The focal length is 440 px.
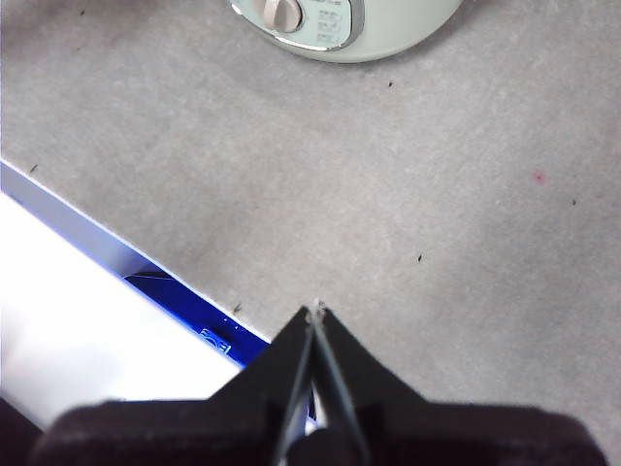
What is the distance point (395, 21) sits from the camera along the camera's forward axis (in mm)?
354

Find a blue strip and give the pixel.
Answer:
(166,282)

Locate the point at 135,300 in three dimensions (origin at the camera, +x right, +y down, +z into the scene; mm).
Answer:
(-154, 58, 369)

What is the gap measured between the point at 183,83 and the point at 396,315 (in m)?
0.287

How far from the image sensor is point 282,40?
0.353m

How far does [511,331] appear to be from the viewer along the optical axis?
0.373 metres

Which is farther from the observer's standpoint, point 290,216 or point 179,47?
point 179,47

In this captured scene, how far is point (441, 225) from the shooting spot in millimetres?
390

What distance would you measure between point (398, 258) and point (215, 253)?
16.0cm

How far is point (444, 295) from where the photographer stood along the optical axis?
14.89 inches

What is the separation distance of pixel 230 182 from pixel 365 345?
0.609 feet

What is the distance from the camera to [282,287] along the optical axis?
377 mm

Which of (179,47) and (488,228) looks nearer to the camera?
(488,228)

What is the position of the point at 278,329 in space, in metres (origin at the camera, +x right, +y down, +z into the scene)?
(-0.033, 0.083, 0.370)

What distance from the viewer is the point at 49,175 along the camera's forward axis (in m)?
0.389

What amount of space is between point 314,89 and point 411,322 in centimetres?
23.1

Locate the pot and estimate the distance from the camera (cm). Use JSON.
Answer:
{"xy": [388, 29], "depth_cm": 36.0}

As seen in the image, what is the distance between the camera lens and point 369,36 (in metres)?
0.359

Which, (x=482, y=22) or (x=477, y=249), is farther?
(x=482, y=22)
